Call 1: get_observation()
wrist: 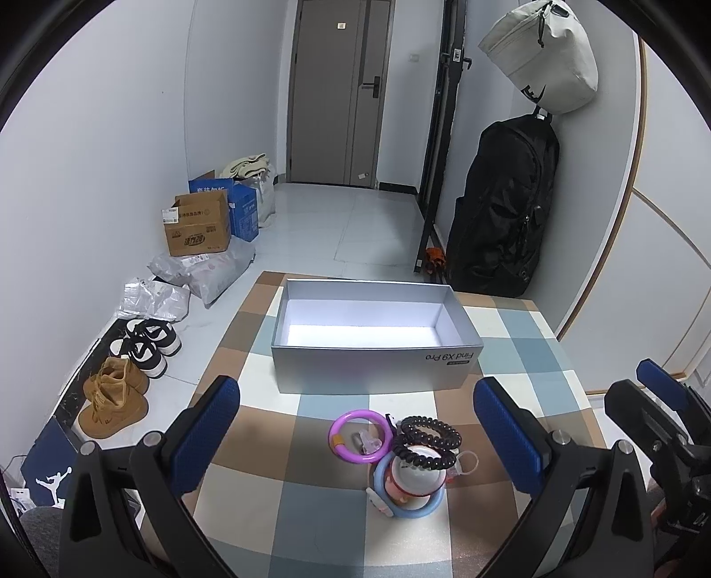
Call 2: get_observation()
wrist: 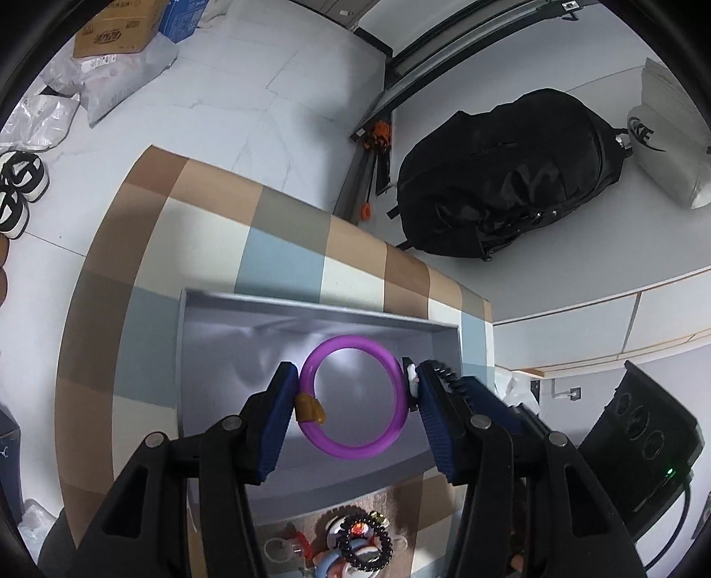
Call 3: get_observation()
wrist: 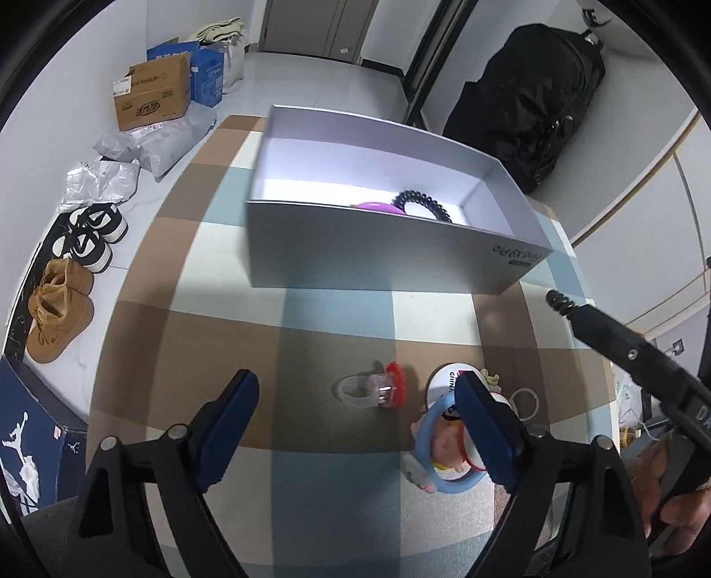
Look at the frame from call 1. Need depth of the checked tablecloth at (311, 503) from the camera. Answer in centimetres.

16.0cm

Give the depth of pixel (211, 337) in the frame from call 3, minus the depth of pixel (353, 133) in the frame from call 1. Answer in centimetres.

-197.8cm

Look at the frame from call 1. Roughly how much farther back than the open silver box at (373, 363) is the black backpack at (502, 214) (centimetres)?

24.4cm

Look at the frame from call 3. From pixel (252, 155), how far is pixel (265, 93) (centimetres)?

133.9cm

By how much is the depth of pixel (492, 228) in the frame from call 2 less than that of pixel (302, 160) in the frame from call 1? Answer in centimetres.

187.8cm

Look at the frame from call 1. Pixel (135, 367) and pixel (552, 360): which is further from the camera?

pixel (135, 367)

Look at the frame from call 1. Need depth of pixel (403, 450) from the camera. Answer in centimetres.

17.1cm

